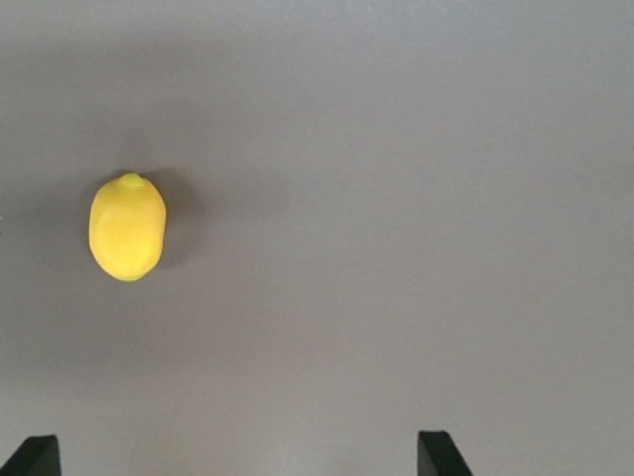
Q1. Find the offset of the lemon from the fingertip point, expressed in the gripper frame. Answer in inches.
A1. left: 4.0 in, then up: 1.5 in, then forward: 12.1 in

